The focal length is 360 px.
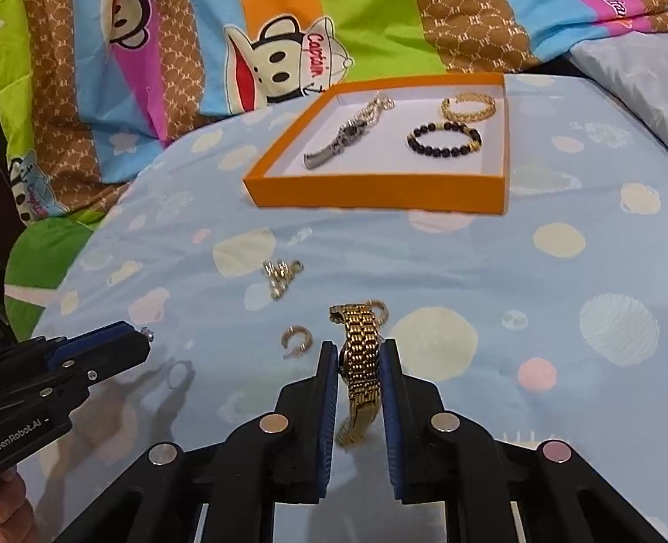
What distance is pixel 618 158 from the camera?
0.223 metres

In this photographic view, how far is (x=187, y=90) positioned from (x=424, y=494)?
2.283ft

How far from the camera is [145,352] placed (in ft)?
0.572

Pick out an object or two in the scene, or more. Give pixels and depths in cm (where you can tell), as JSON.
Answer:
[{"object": "beaded bracelet", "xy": [444, 140]}, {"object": "gold watch", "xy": [360, 369], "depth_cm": 12.0}]

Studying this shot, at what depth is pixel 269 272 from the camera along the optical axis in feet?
0.818

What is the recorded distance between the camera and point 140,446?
0.187 m

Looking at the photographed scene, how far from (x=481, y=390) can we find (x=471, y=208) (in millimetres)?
124

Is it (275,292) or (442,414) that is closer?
(442,414)

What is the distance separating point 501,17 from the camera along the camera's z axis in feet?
1.261

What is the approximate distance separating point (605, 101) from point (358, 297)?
35.7 centimetres

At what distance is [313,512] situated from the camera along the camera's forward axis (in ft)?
0.458

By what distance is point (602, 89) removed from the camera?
0.999 feet

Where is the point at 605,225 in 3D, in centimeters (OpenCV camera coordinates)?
(17.6, -3.0, 18.7)

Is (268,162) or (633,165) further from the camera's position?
(268,162)

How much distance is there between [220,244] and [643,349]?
303 millimetres

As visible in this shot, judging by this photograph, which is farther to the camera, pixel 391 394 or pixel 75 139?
pixel 75 139

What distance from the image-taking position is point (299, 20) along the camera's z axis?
478 millimetres

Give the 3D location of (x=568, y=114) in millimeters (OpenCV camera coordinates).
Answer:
(232, -157, 283)
